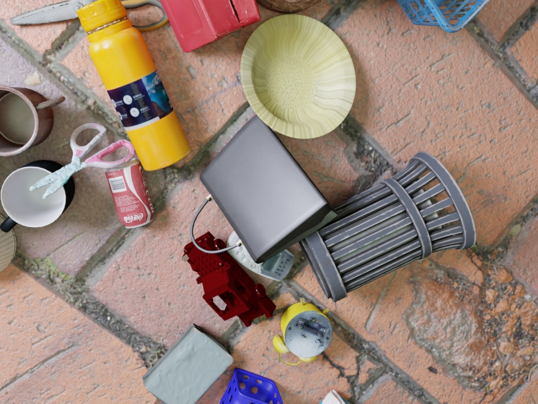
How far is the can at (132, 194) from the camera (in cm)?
77.5
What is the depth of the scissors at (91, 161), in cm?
70.9
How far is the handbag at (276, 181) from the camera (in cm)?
75.9
